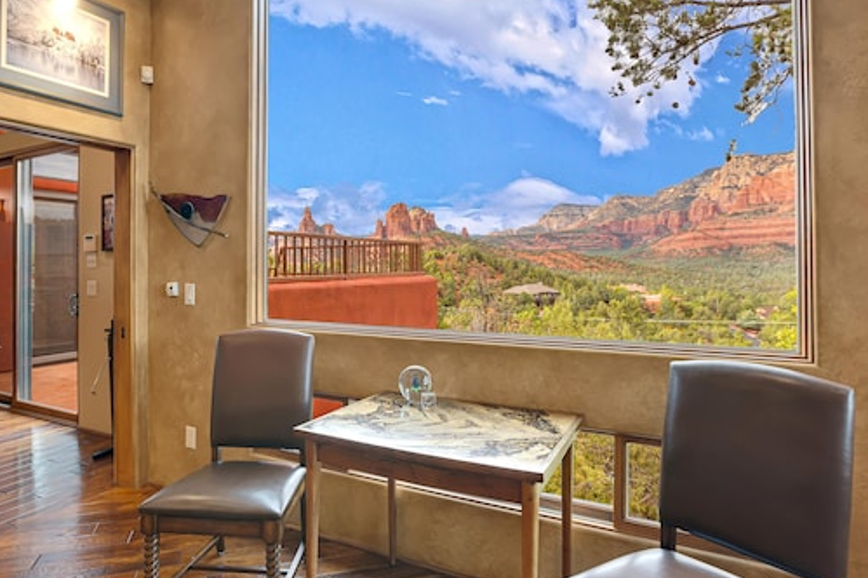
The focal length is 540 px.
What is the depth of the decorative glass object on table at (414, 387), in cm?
222.5
